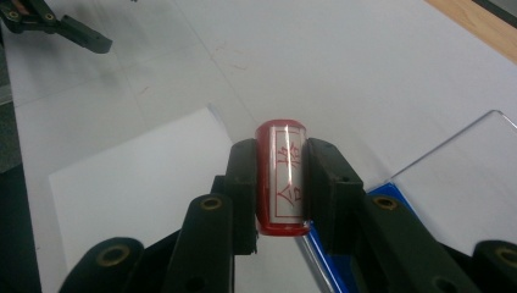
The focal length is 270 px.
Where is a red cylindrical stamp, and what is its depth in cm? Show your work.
Pixel: (281, 133)
Opposite edges: (281, 120), (283, 234)
Apparent size = sqrt((283 - 281)^2 + (234 - 120)^2) = 114 px
Real size: about 4.5 cm
Distance = focal length * real size / apparent size = 270 * 4.5 / 114 = 10.7 cm
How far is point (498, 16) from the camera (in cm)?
39.8
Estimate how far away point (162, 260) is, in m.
0.07
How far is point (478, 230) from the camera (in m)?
0.21
